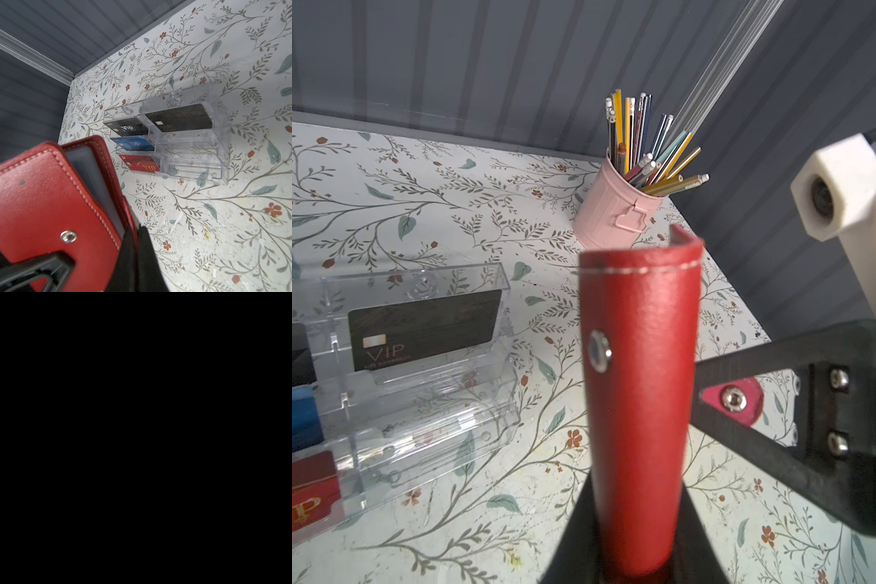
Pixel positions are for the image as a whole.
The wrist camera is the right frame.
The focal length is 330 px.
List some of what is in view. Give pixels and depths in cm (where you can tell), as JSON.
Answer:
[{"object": "pink pencil cup", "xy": [619, 216], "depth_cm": 40.8}, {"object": "clear acrylic rack", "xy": [425, 389]}]

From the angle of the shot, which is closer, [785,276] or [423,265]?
[423,265]

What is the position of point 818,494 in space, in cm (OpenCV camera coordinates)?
(8.1, 6.5, 10.2)

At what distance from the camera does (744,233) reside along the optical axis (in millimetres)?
609

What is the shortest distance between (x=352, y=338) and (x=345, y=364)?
0.063ft

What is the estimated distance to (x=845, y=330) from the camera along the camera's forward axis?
103 millimetres

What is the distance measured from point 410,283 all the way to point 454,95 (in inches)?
10.86

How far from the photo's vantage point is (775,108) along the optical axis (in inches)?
21.01

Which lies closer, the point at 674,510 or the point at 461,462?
the point at 674,510

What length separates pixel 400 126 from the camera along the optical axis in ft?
1.559

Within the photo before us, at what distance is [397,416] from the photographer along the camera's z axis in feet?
0.880

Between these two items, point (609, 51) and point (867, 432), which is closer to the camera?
point (867, 432)

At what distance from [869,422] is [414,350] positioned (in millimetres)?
253

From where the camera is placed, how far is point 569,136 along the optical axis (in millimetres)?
601

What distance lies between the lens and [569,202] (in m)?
0.508

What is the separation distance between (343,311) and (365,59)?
13.52 inches

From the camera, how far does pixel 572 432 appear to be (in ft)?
1.021

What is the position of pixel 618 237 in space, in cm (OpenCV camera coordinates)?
(5.0, -6.8, 43.8)
